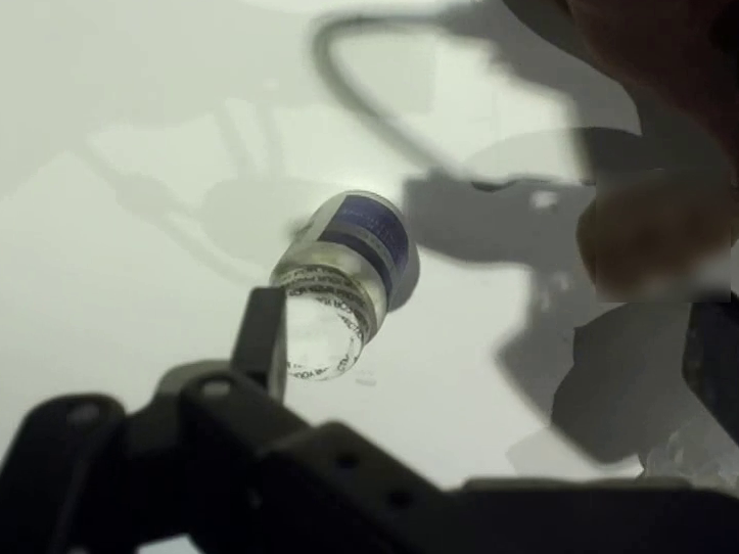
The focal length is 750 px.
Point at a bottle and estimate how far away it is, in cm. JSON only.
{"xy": [341, 266], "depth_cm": 27.3}
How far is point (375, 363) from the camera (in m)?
0.365
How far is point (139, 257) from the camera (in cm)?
37.8
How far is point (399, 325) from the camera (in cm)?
35.4
